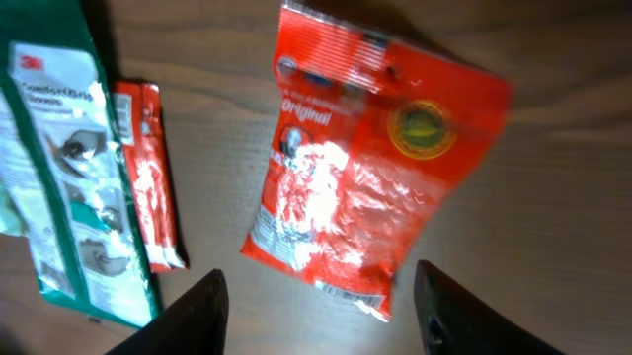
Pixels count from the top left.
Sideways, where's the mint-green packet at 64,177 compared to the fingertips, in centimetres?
For the fingers to line up with the mint-green packet at 64,177, the hand should shift 18.3 centimetres left.

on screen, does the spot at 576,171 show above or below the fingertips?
In the frame, the spot at 576,171 is above the fingertips.

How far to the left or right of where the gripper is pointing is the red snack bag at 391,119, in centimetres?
In the left-right direction, the red snack bag at 391,119 is displaced from the claw by 3.6 centimetres right.

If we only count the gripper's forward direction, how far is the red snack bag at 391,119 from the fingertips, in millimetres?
Measured along the approach axis, the fingertips are short of the red snack bag at 391,119 by 74 millimetres.

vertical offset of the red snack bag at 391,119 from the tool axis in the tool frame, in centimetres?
The up/down move of the end effector in its own frame that lines it up with the red snack bag at 391,119 is 3.3 centimetres up.

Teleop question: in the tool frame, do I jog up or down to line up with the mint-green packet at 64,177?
In the end effector's frame, pointing straight at the mint-green packet at 64,177 requires the gripper to move down.

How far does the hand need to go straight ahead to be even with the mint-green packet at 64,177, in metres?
The forward offset of the mint-green packet at 64,177 from the gripper's fingertips along the gripper's pointing direction is 0.138 metres.

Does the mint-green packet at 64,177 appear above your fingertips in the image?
Yes.

